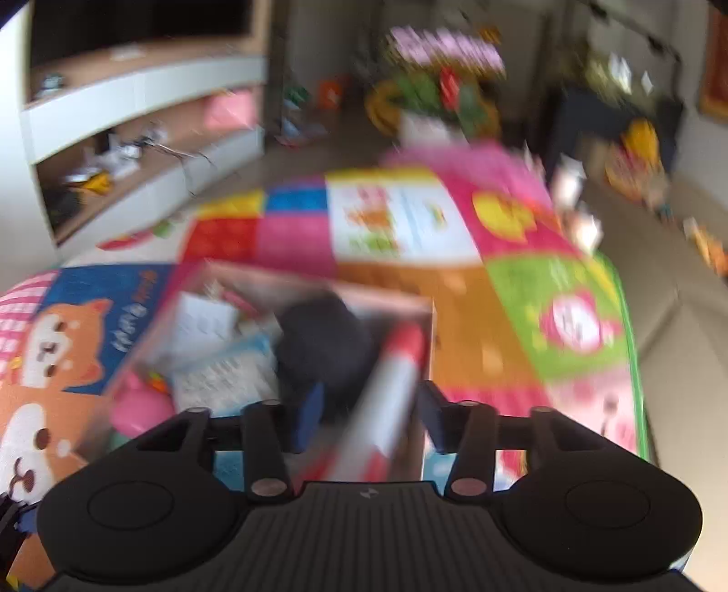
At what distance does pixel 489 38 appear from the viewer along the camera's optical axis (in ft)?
12.056

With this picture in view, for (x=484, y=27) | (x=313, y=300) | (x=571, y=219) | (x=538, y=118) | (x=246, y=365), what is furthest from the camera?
(x=484, y=27)

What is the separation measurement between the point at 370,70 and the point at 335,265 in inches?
221.09

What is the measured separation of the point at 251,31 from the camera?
1562 mm

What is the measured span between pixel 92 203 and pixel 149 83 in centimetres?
56.5

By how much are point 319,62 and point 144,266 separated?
3956 millimetres

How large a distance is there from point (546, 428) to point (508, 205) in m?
0.536

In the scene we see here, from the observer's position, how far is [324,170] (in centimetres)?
195.9

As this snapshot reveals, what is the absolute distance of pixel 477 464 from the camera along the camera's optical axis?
0.206ft

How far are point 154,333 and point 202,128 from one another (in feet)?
7.007

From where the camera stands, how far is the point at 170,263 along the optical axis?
1.165ft

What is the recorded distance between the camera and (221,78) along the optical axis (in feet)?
4.657

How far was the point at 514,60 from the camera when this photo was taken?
3.668 meters

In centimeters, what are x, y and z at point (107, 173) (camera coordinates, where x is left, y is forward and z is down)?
(113.4, 105.7, -57.7)

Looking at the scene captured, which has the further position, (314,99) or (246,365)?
(314,99)

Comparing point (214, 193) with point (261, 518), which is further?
point (214, 193)

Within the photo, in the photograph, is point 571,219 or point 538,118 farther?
point 538,118

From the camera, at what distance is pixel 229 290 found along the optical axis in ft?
0.838

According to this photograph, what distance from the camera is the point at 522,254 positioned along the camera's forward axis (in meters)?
0.440

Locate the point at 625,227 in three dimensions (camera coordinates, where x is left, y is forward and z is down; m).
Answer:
(-1.091, 1.110, -0.336)

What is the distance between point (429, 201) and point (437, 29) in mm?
5414

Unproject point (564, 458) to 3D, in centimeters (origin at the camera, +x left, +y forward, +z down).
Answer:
(-4.1, 5.8, 3.2)

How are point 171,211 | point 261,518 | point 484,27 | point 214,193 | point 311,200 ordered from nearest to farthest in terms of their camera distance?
point 261,518 < point 311,200 < point 171,211 < point 214,193 < point 484,27
